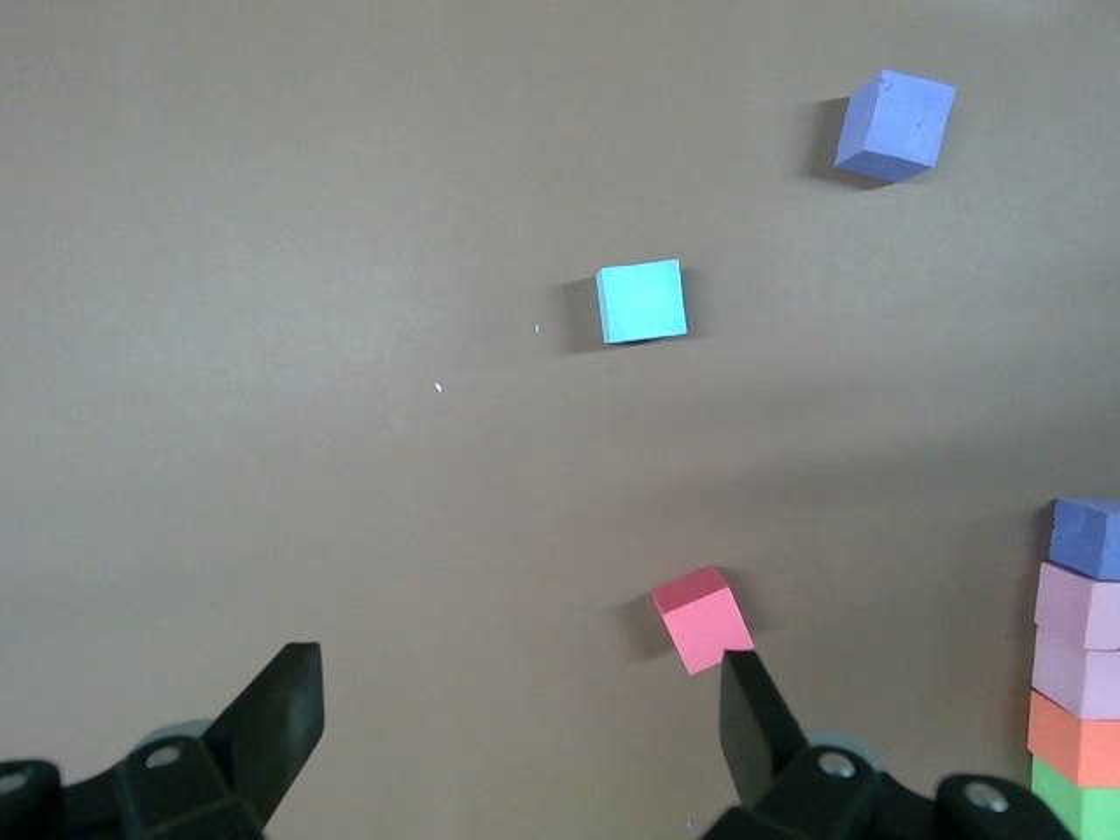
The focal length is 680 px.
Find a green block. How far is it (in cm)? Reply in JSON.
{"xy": [1077, 797], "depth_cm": 61.1}
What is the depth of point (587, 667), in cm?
63.1
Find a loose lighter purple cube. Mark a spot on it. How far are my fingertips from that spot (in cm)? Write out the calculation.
Where the fingertips would meet: at (523, 683), depth ≈ 16.4 cm
Loose lighter purple cube: at (895, 125), depth ≈ 52.6 cm
Ahead = object depth − fingertip depth = 52.6 − 16.4 = 36.2 cm
Right of the fingertips ≈ 26.8 cm
Down from the fingertips ≈ -29.9 cm
Distance = √(ahead² + right² + down²) = √(36.2² + 26.8² + (-29.9)²) = 54.1 cm
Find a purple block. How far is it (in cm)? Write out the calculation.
Location: (1089, 536)
Opposite edges: (1083, 499), (1083, 574)
Size in the image = 574 − 499 = 75 px
Physical size ≈ 6.6 cm
Distance from the camera = focal length × physical size ÷ size in the image = 680 × 6.6 ÷ 75 = 59.8 cm
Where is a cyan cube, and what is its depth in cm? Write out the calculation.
Location: (641, 301)
Opposite edges: (599, 307), (684, 297)
Size in the image = √((684 − 599)² + (307 − 297)²) = 86 px
Physical size ≈ 6.8 cm
Distance from the camera = focal length × physical size ÷ size in the image = 680 × 6.8 ÷ 86 = 53.8 cm
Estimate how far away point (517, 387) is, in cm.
59.9
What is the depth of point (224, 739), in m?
0.115
